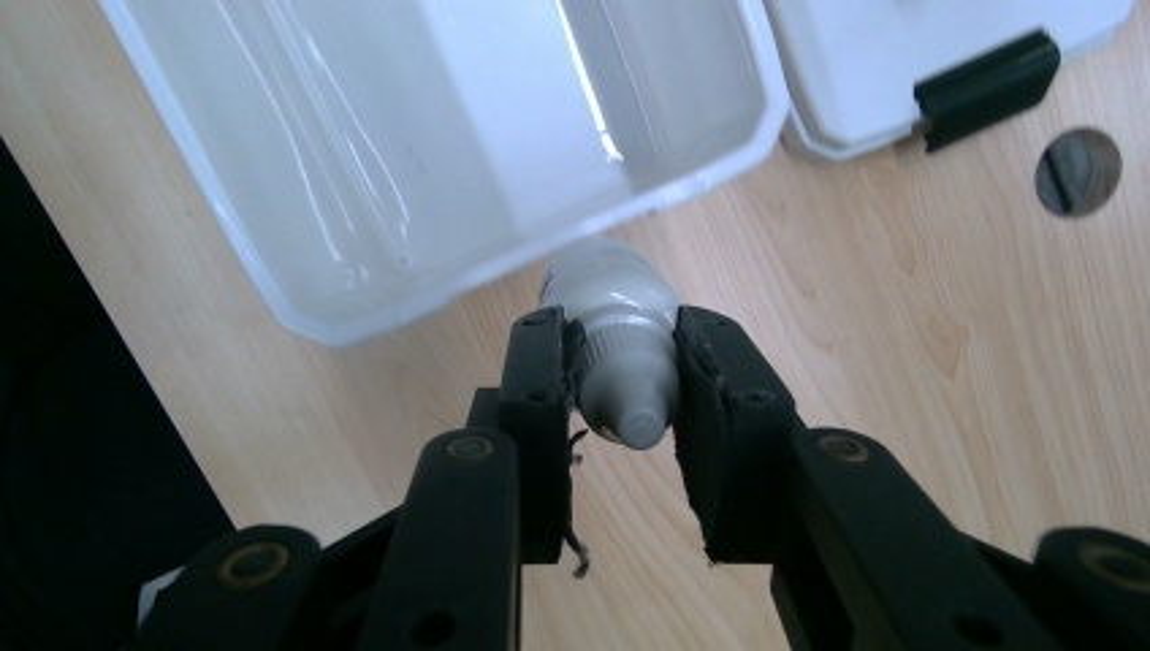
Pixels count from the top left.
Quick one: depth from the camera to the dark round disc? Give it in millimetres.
The camera is 324 millimeters from the dark round disc.
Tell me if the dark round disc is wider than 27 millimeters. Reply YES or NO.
YES
